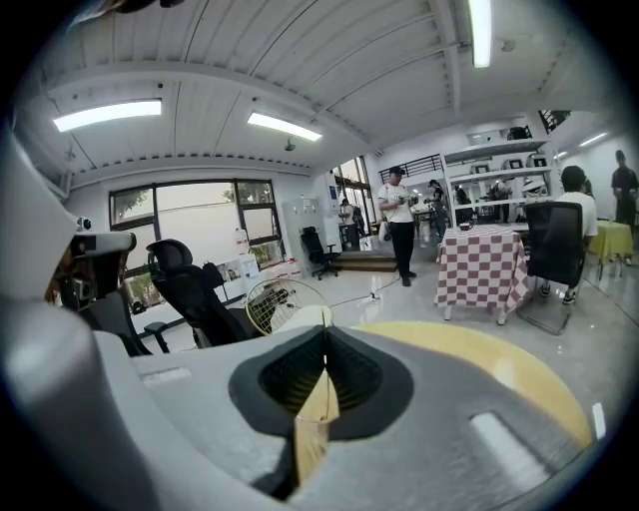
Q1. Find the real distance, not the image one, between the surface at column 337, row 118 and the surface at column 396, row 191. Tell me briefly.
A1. Best guess: 5.4 feet.

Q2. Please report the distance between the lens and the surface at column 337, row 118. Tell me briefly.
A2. Approximately 6.9 feet.

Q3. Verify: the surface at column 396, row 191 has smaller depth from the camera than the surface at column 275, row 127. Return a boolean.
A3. False

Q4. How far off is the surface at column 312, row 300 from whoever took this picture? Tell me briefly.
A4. It's about 7.7 feet away.

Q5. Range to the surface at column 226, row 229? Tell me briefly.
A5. 10.2 feet or so.

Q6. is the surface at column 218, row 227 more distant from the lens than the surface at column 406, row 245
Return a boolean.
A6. True

